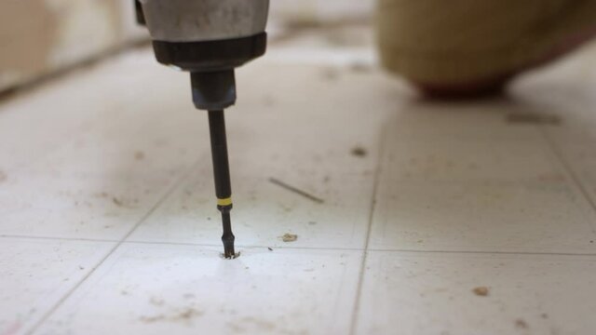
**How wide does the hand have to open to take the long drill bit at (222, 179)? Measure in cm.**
0.7 cm

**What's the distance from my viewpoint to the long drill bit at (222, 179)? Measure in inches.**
20.0 in

